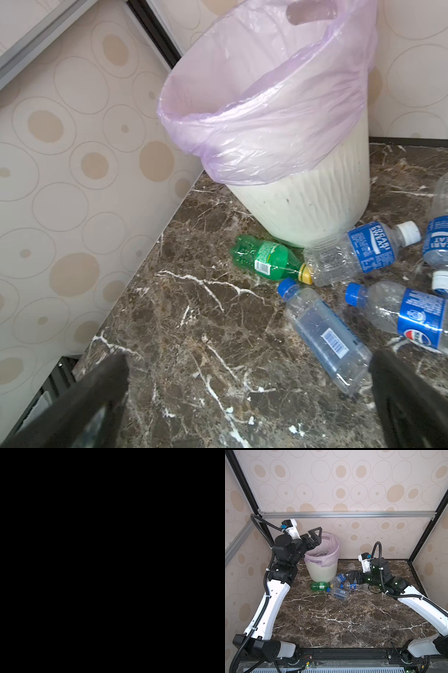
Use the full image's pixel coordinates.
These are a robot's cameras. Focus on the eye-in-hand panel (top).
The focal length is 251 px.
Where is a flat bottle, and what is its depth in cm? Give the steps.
Location: (324, 336)
Edges: (308, 346), (339, 317)
Apparent span = sqrt((339 - 308)^2 + (346 - 317)^2) = 42 px
Actual span ≈ 5.3 cm
Depth = focal length * actual span / apparent span = 251 * 5.3 / 42 = 31.7 cm
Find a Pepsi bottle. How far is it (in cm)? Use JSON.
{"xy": [426, 322], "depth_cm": 28.6}
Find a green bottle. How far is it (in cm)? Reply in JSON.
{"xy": [260, 260], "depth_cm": 42.8}
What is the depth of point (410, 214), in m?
0.410
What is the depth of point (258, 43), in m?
0.410
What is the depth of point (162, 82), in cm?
66.8
